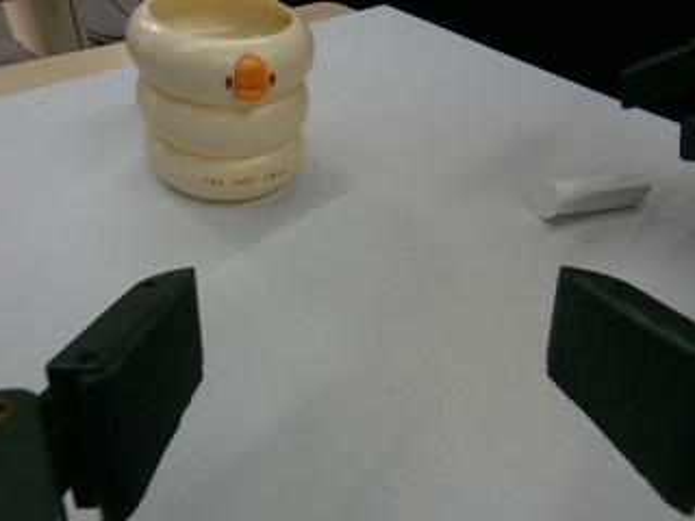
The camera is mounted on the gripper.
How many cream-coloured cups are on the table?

Just one.

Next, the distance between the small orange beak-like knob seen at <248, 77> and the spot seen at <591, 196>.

Approximately 23.9 centimetres.

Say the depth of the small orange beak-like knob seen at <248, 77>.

Approximately 23.6 centimetres.

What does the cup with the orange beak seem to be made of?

It seems to be made of glossy ceramic or plastic.

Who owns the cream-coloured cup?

The photo can't show who owns the cup.

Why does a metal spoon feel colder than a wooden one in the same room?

Metal conducts heat away from your hand faster than wood does.

